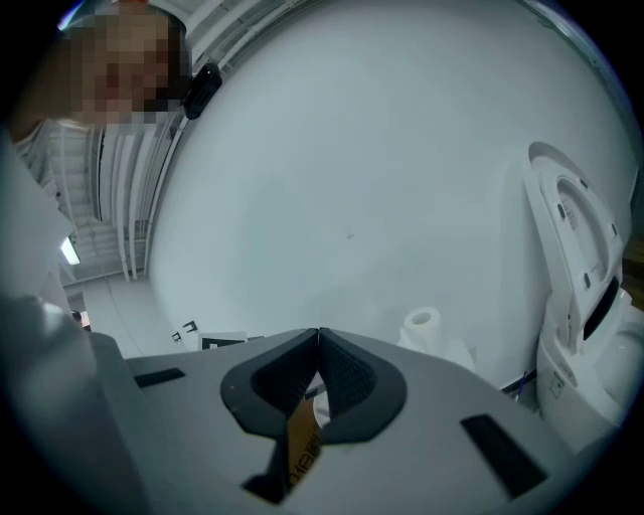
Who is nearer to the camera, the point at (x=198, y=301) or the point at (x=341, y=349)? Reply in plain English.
The closer one is the point at (x=341, y=349).
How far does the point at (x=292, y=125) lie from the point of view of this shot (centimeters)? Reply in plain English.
Maybe 49.7 centimetres.
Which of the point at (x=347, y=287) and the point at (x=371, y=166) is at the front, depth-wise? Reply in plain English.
Looks like the point at (x=371, y=166).
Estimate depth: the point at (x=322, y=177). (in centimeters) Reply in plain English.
Depth: 48.8 centimetres.
